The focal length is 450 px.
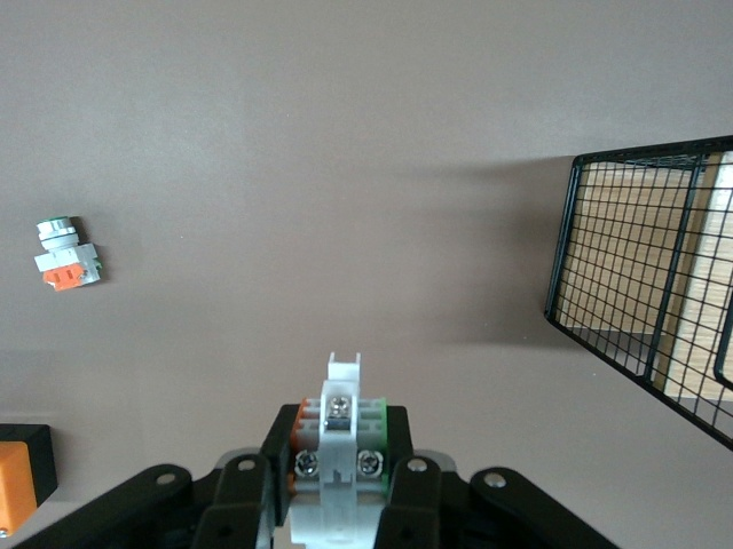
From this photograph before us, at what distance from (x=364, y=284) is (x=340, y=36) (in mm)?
219

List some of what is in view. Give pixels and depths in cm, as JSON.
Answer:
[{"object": "terminal block", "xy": [341, 440], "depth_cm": 12.8}]

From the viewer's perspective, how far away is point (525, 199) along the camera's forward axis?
1.343 ft

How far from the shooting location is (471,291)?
427 millimetres

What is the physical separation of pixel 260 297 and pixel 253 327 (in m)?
0.031

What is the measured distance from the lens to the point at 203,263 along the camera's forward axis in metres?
0.417

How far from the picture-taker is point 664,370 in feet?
0.918

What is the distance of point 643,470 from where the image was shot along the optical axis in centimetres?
47.5

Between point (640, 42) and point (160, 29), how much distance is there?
0.412m

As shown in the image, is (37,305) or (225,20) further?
(37,305)

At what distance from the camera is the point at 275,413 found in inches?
17.81

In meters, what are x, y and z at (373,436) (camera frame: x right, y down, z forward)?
(0.001, 0.048, 0.134)

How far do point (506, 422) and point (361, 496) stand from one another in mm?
367

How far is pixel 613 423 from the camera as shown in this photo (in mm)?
462

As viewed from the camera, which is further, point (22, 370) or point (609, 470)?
point (609, 470)

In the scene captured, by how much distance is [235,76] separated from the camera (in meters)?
0.382

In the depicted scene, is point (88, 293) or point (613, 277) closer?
point (613, 277)

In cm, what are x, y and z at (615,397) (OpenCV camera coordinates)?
(25.4, 12.2, 45.5)
